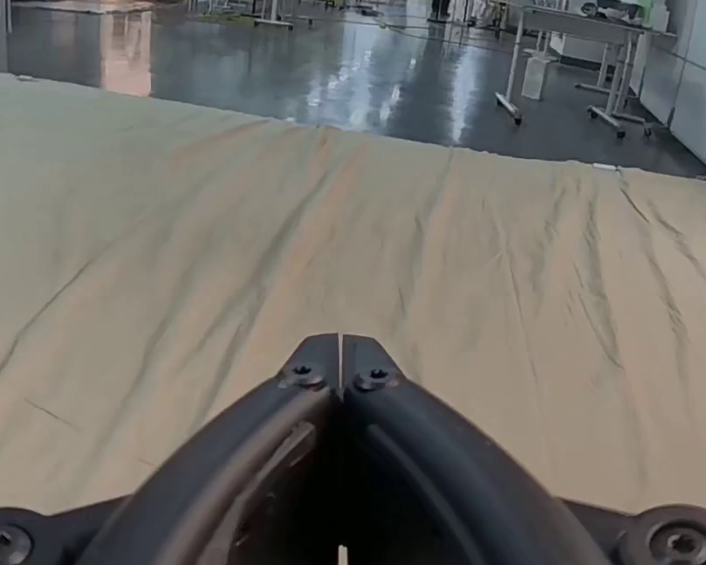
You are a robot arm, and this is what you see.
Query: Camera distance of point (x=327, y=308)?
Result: 50.2 cm.
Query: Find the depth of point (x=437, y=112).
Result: 293.2 cm.
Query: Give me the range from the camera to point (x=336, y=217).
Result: 65.2 cm.
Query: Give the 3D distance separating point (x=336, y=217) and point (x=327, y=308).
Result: 18.7 cm.
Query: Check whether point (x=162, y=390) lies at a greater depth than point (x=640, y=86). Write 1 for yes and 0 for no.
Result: 0
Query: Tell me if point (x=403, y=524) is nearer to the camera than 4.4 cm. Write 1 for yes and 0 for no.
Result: 0
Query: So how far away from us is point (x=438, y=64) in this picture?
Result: 409.3 cm.
